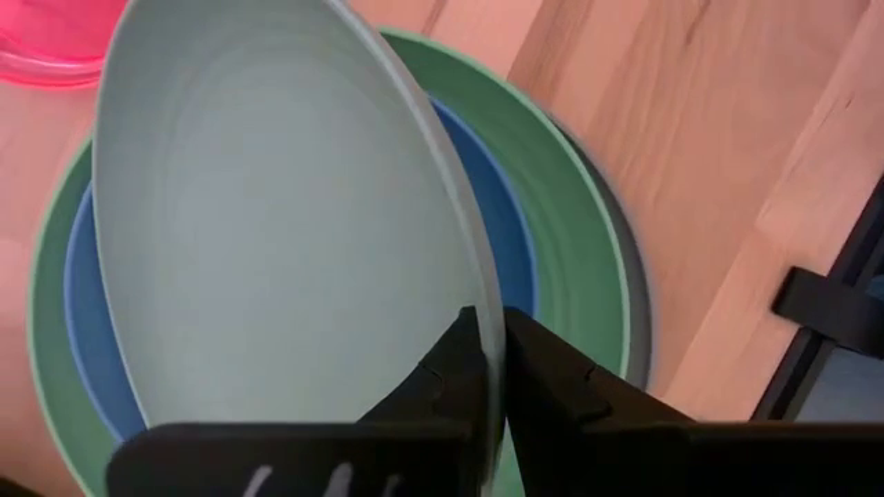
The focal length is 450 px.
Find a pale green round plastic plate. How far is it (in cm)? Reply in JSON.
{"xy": [584, 294], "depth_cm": 19.0}
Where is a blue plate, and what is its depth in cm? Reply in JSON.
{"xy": [93, 338], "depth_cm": 18.4}
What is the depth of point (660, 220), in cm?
22.0
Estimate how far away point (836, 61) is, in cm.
21.3
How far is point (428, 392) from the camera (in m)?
0.06
